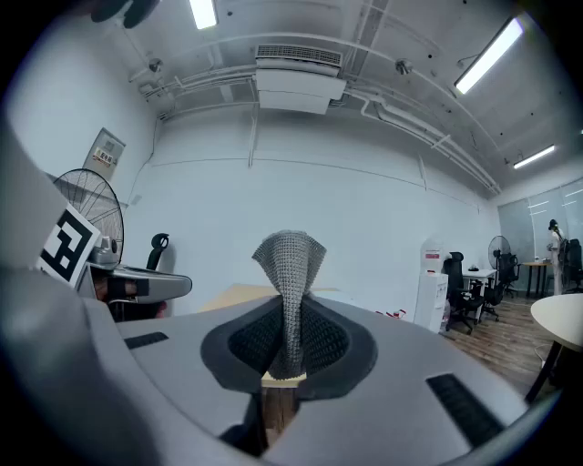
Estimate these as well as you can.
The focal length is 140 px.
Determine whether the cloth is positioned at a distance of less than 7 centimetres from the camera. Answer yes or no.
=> no
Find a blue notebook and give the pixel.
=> not in this picture
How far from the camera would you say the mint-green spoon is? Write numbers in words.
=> mint-green spoon not found
